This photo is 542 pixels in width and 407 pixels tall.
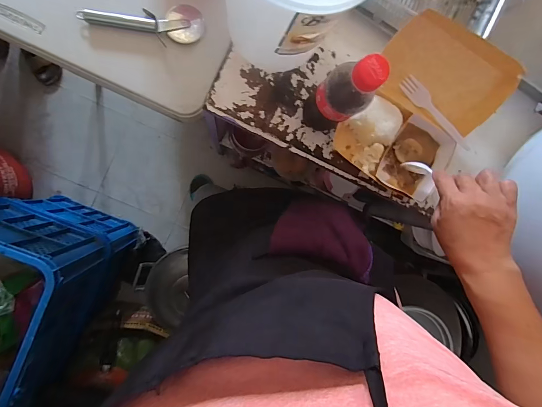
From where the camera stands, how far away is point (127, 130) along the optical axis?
48.15 inches

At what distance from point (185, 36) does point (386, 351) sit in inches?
20.48

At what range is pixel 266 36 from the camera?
44.9cm

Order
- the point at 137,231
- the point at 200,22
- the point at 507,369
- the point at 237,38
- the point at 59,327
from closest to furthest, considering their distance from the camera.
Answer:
the point at 507,369 < the point at 237,38 < the point at 200,22 < the point at 59,327 < the point at 137,231

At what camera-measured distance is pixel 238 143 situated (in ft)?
2.421

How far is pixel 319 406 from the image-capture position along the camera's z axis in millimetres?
187

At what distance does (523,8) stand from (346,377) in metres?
0.692

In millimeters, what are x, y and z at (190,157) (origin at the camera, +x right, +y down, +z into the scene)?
(-316, -182, 1242)

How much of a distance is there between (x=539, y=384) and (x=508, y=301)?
0.255 feet

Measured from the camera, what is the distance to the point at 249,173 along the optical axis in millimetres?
1202

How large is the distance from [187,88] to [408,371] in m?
0.491

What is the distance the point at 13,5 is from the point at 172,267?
0.777 meters

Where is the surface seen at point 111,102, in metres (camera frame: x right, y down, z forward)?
(-0.601, -0.382, 1.194)

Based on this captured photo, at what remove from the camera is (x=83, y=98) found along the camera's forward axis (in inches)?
46.52

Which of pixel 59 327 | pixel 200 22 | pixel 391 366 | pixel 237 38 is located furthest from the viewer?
pixel 59 327

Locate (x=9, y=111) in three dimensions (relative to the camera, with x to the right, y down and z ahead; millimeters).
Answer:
(-979, -346, 1187)

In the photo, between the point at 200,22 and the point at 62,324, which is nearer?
the point at 200,22

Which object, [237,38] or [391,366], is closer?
[391,366]

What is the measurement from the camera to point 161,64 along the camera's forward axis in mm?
510

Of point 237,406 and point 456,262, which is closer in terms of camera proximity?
point 237,406

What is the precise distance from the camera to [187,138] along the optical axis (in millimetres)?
1225

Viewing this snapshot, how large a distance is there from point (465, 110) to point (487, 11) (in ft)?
0.517

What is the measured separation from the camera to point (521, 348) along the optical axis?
32.2 cm
